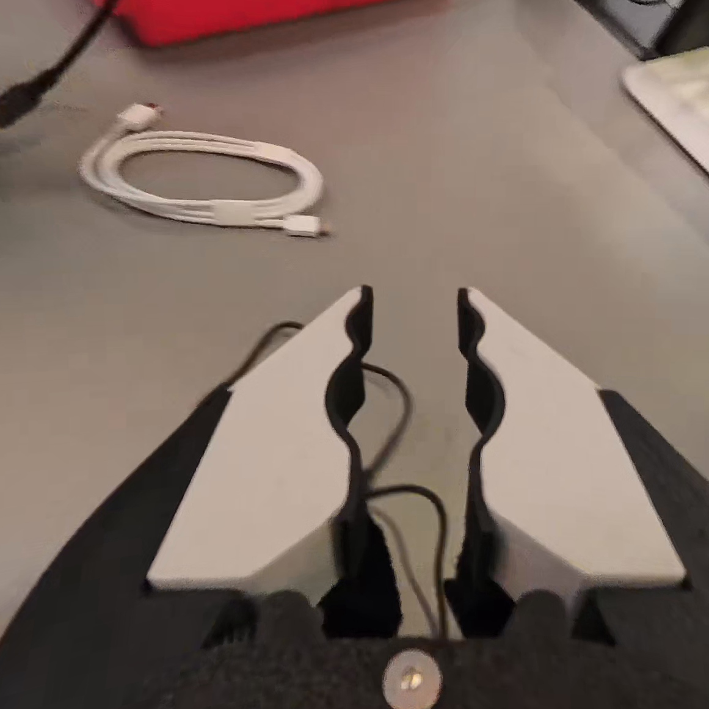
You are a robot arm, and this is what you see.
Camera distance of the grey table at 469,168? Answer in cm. Estimated at 32.2 centimeters.
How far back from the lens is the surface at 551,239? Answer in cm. The surface at 551,239 sits about 30.3 centimeters away.
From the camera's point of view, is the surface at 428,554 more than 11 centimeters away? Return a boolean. True
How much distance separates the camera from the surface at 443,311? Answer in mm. It's 271 millimeters away.
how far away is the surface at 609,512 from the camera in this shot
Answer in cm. That's 6.7 centimeters.
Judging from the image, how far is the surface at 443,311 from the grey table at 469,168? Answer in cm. I'd say 11.7 centimeters.
